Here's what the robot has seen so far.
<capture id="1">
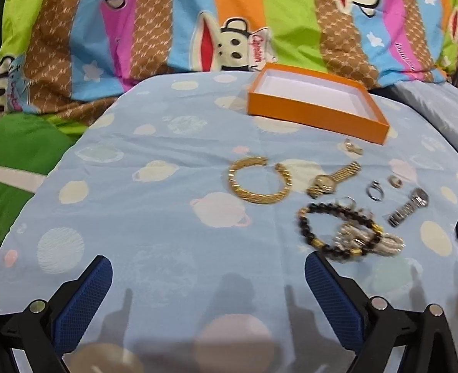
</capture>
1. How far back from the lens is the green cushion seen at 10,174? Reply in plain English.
It's about 30.6cm away.
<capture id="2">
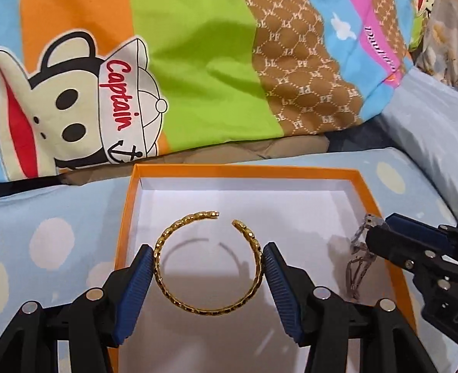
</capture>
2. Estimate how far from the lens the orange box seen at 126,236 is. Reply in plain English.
14.7cm from the camera.
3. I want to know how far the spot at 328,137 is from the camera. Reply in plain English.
I'd say 35.6cm.
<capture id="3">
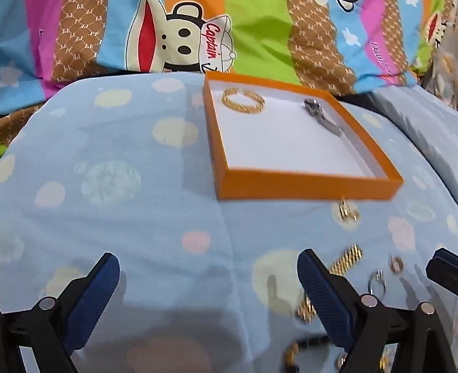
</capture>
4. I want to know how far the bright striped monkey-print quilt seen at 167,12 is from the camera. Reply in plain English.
Close to 33.1cm.
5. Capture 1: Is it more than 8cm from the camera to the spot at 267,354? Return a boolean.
true
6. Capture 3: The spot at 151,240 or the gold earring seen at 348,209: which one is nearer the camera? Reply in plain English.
Going with the spot at 151,240.
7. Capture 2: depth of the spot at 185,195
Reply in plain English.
The camera is 19.7cm from the spot at 185,195.
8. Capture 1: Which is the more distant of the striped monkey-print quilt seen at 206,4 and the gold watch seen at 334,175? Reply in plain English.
That would be the striped monkey-print quilt.
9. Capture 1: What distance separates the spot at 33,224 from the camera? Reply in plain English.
16.4cm from the camera.
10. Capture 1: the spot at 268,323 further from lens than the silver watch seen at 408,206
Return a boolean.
false
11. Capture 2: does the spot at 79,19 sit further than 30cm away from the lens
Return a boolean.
false
